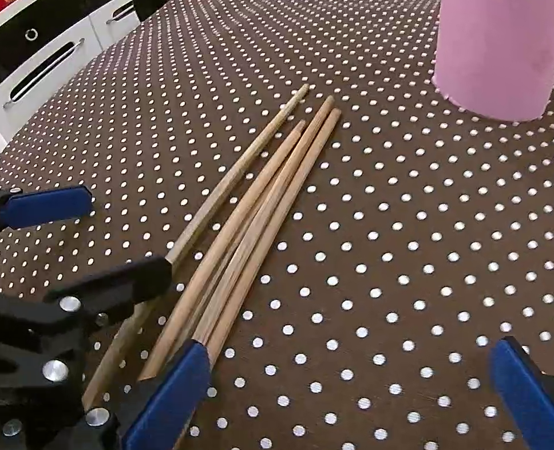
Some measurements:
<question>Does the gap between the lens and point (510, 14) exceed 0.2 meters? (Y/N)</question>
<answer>N</answer>
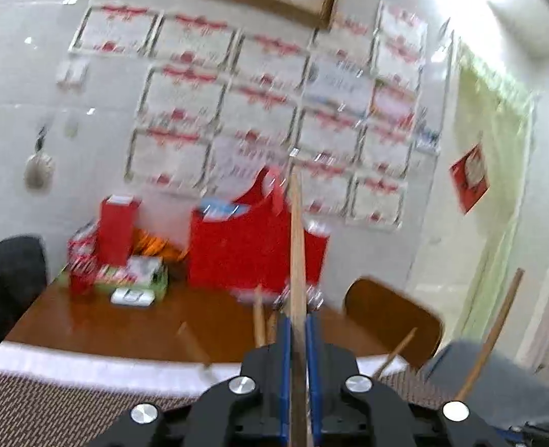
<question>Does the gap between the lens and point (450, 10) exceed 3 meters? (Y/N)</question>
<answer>N</answer>
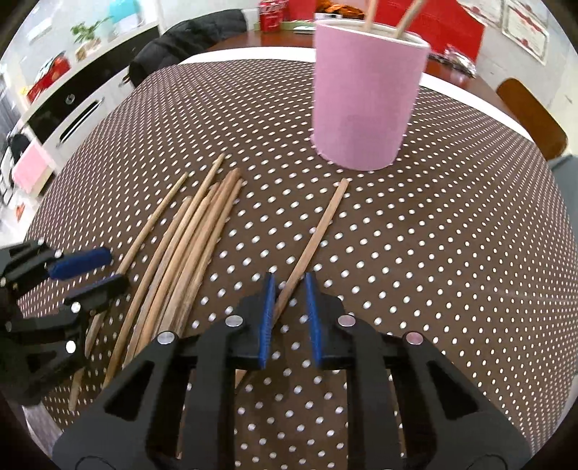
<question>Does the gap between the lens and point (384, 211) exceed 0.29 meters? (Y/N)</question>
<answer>N</answer>
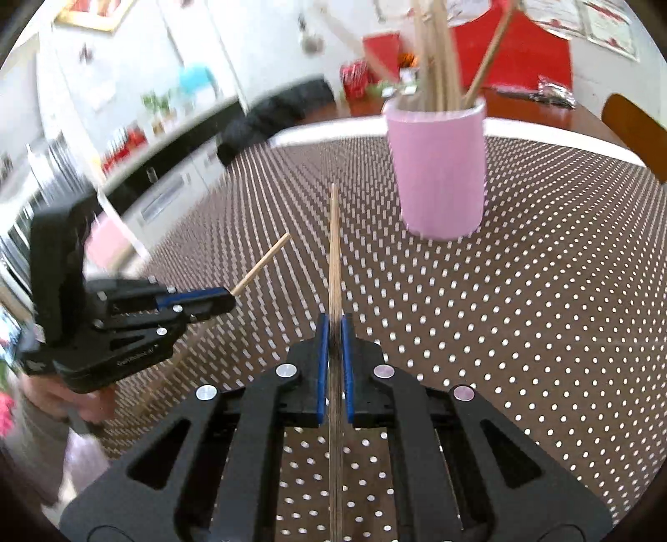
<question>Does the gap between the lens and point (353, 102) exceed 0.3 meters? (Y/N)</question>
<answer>Y</answer>
